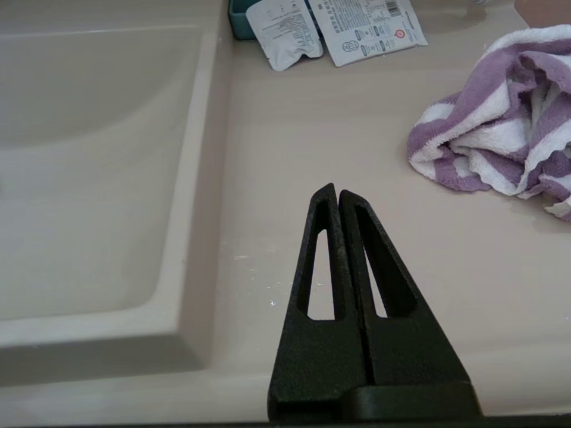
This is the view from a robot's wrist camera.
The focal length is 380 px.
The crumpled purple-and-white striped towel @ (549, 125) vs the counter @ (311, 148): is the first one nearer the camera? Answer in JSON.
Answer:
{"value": true}
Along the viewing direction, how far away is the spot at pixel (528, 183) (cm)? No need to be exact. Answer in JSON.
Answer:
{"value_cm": 27}
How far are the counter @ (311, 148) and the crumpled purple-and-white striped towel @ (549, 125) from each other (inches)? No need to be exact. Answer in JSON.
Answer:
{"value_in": 7}
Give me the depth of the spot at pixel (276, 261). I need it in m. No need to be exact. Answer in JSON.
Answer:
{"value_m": 0.28}
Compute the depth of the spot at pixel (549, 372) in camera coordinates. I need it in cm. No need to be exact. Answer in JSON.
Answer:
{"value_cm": 21}
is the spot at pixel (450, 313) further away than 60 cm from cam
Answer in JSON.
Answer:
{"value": false}
